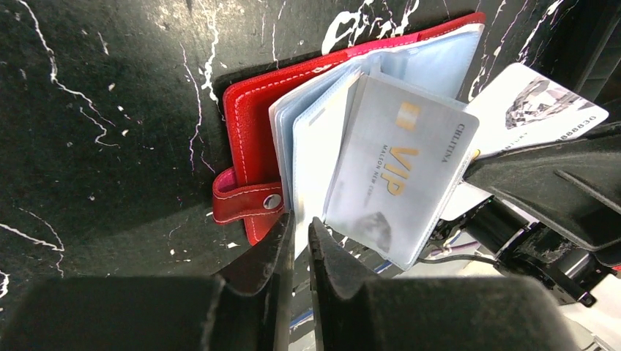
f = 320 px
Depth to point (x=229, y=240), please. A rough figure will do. Roughly 0.18 metres
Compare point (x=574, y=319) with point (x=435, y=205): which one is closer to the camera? Point (x=435, y=205)
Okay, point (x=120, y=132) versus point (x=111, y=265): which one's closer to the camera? Point (x=120, y=132)
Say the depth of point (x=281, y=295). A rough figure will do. Roughly 0.09 metres
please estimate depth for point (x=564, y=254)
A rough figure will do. Roughly 0.35 metres
